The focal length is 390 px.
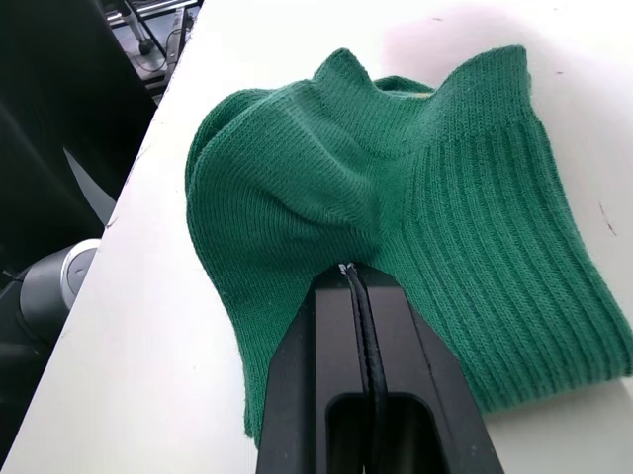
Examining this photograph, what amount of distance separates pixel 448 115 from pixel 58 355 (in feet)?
0.532

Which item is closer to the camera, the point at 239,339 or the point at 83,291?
the point at 239,339

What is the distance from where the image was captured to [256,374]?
0.308 ft

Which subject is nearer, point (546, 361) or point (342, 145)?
point (546, 361)

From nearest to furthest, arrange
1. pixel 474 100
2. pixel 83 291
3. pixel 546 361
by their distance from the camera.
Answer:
1. pixel 546 361
2. pixel 474 100
3. pixel 83 291

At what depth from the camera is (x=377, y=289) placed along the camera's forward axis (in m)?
0.078

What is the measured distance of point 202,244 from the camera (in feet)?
0.301

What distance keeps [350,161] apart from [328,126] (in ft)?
0.039

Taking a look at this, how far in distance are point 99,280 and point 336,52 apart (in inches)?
5.21

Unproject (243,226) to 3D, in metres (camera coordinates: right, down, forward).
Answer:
(-0.017, -0.002, 0.092)

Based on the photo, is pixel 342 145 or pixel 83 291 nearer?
pixel 342 145

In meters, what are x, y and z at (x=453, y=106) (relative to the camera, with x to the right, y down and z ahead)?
(0.039, -0.037, 0.111)

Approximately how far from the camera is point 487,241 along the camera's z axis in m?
0.095

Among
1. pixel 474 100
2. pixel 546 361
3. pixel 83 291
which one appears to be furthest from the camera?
pixel 83 291

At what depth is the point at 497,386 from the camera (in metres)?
0.079

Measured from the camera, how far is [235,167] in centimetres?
8.6

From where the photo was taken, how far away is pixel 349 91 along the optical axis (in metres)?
0.123

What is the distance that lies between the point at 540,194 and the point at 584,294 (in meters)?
0.027

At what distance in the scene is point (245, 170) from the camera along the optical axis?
3.43 inches

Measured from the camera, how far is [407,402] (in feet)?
0.190

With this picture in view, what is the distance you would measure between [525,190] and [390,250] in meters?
0.037

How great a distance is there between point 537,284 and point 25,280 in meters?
0.361

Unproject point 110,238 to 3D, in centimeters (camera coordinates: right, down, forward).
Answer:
(-9.6, 0.1, 18.0)
